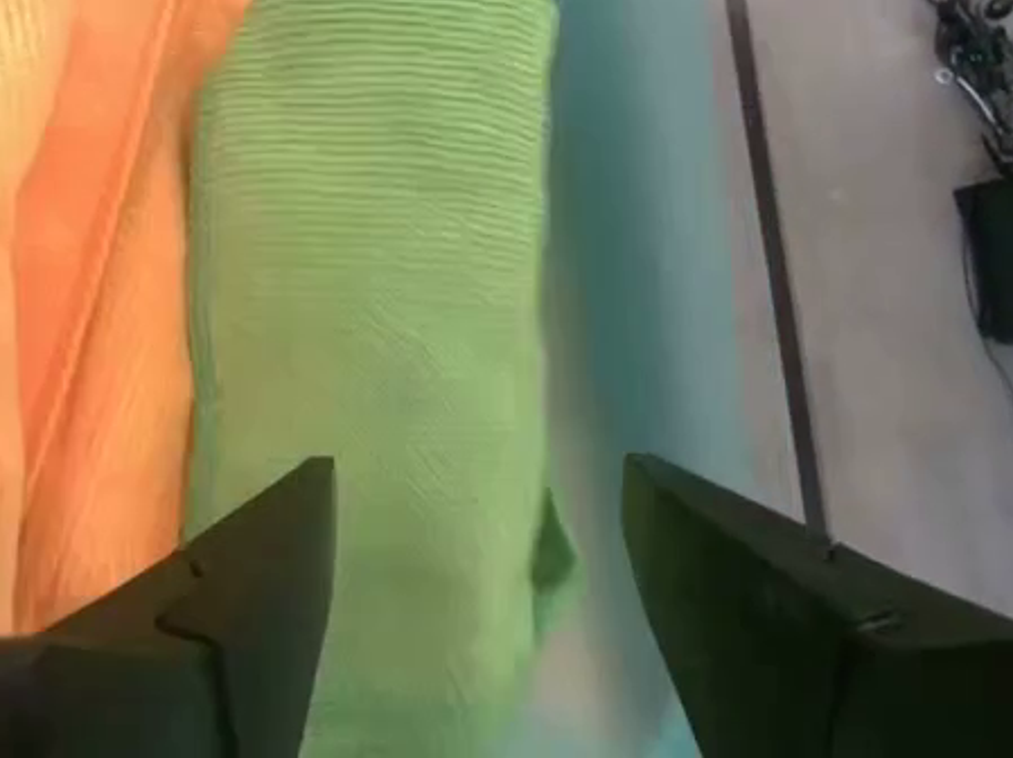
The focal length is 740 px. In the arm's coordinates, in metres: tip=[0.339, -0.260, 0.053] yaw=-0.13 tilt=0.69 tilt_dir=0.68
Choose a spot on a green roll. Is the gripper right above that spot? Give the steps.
Green roll: at (359, 285)
Going straight down, the gripper lands at: (367, 472)
Gap right in the image: about -0.002 m
Gap up in the image: about 0.037 m
Image right, in the arm's axes = (cos(yaw), sin(yaw)) = (cos(-0.13), sin(-0.13)) = (0.992, -0.130)
Image up, in the arm's axes = (-sin(yaw), cos(yaw)) = (0.130, 0.992)
Move = gap right * image right + gap up * image up = -0.002 * (0.992, -0.130) + 0.037 * (0.130, 0.992) = (0.003, 0.037) m
New position = tip + move = (0.339, -0.260) + (0.003, 0.037) = (0.342, -0.223) m
Distance to move = sqrt(0.003^2 + 0.037^2) = 0.037 m
Lined up (within 0.02 m)? 0.037 >= 0.02, so no
